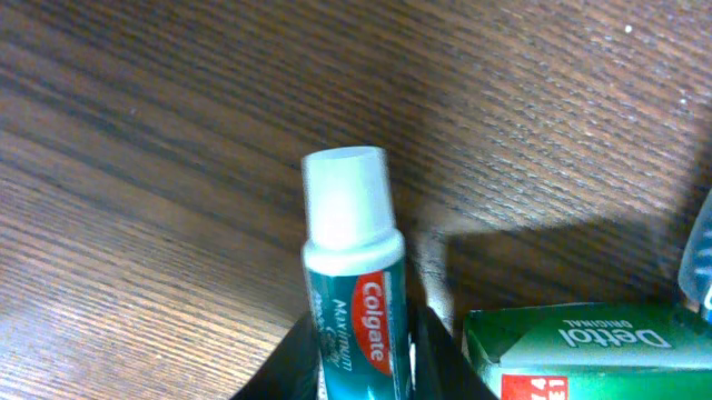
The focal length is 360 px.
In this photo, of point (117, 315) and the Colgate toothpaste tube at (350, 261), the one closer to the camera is the Colgate toothpaste tube at (350, 261).
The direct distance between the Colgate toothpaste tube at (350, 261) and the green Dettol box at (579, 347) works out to 0.05 metres.
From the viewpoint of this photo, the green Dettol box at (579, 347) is 0.08 metres away.
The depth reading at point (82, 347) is 0.10 metres.
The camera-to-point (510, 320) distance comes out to 0.09 metres.
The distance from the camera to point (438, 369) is 0.07 metres.
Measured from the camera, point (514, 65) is 0.08 metres away.
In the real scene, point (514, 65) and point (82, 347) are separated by 0.14 metres, point to point.
